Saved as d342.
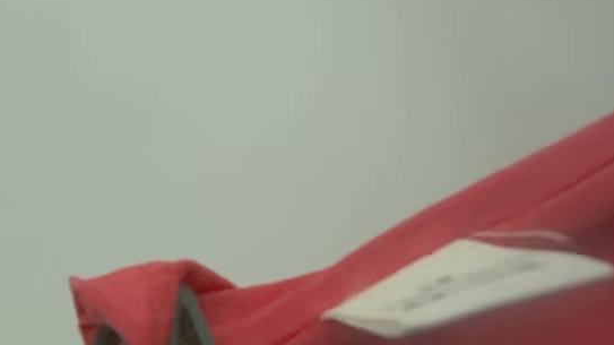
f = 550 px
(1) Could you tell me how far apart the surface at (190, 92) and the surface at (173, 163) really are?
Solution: about 8.3cm
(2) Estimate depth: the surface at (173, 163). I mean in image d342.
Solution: about 55.3cm
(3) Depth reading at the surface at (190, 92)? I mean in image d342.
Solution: about 59.1cm
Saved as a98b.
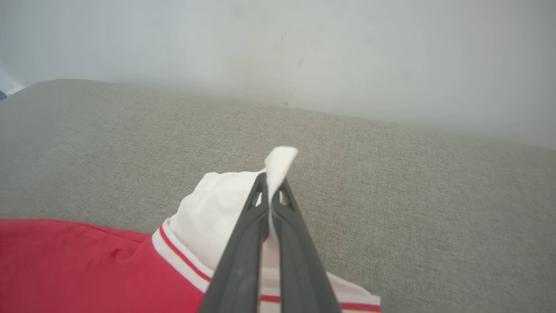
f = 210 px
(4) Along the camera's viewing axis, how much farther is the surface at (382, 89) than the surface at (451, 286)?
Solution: about 24.3cm
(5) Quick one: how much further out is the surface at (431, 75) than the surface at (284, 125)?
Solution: about 6.9cm
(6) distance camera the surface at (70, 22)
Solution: about 48.3cm
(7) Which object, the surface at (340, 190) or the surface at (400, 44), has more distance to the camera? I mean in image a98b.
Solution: the surface at (400, 44)
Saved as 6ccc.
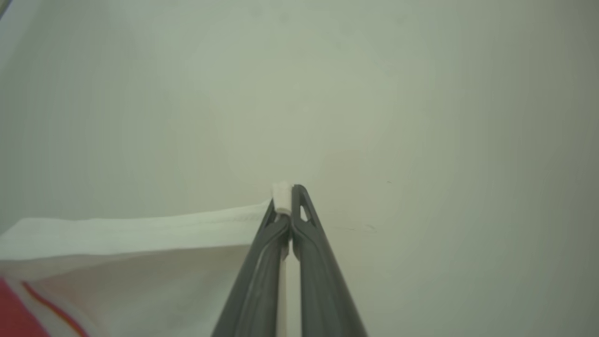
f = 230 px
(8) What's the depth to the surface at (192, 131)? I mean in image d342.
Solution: about 57.6cm
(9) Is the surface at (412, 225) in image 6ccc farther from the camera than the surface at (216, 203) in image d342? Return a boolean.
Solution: false
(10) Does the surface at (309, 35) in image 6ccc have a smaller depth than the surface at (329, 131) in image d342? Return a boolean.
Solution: true
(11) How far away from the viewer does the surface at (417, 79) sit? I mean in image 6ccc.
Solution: about 47.7cm
